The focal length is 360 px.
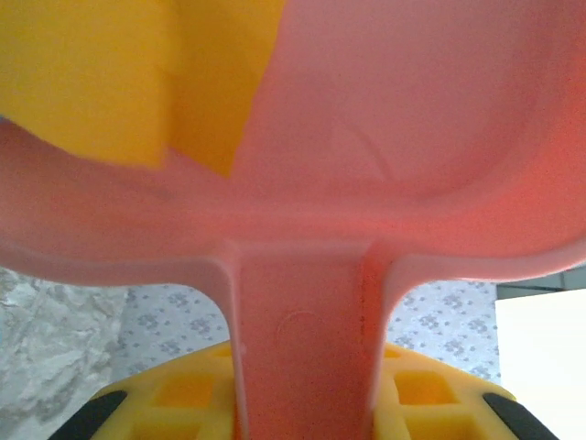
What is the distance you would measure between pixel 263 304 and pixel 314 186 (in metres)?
0.034

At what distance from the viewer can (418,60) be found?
8.3 centimetres

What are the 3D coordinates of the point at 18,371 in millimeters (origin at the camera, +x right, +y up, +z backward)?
(-382, -207, -487)

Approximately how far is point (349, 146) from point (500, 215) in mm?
36

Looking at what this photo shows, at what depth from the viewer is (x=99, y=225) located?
0.069 meters

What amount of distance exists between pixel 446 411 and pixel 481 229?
35mm

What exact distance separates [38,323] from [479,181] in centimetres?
62.6

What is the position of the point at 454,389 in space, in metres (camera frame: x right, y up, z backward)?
(0.028, -0.030, -0.064)

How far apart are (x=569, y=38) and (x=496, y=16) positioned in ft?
0.052

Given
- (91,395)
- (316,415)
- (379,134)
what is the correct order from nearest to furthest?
(316,415) → (379,134) → (91,395)

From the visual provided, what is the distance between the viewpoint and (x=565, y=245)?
64 mm

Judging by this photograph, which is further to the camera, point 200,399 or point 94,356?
point 94,356

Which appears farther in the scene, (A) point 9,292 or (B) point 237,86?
(A) point 9,292

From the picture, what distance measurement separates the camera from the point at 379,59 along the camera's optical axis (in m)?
0.082

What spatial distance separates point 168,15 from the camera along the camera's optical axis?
7.4cm

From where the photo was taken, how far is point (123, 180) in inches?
3.14

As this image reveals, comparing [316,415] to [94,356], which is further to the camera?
[94,356]

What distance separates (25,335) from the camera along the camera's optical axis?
0.493 meters

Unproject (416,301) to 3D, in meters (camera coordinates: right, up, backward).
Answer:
(0.309, -0.209, -0.933)

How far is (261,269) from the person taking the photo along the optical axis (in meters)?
0.061

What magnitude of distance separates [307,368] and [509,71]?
0.264 feet

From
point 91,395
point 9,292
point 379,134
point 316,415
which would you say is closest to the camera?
point 316,415

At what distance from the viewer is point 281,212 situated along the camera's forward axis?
8.0 centimetres
